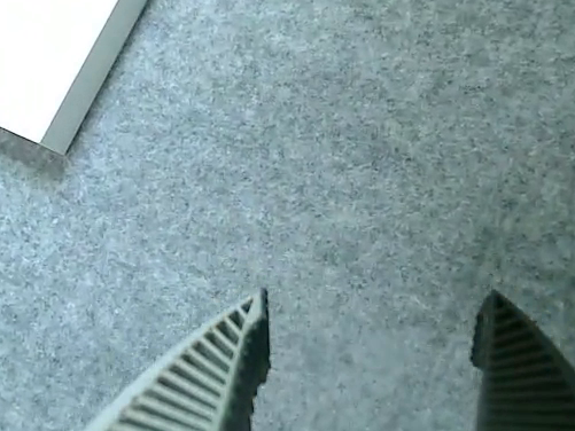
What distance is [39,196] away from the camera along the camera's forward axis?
0.30m

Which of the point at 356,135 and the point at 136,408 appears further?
the point at 356,135

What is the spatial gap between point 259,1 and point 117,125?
105mm

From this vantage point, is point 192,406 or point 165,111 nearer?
point 192,406

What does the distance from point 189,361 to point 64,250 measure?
207 mm

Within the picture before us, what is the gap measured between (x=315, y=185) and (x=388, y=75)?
0.222ft

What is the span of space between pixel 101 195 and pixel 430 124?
178 mm

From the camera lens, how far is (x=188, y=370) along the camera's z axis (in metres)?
0.10

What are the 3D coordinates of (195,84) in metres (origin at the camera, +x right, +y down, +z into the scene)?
(-0.050, -0.072, 0.290)

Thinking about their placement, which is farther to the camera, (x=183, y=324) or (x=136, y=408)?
(x=183, y=324)

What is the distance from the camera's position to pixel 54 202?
293 mm

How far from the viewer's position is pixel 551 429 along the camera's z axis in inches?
3.20

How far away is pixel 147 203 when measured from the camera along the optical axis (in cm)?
28.0

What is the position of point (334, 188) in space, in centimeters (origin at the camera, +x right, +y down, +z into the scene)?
(2.4, -1.3, 25.8)

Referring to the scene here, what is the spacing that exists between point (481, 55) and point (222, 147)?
0.14 metres

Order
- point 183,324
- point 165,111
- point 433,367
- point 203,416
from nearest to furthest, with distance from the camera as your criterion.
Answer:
point 203,416 < point 433,367 < point 183,324 < point 165,111

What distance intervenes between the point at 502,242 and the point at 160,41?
0.21 m

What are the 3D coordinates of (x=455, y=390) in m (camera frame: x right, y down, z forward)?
(0.074, 0.077, 0.225)

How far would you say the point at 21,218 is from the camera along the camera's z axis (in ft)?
0.97

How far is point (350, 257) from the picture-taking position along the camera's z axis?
249mm

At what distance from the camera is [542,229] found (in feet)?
0.76

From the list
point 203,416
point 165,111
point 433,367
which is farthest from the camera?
point 165,111

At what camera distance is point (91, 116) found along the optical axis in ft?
0.99
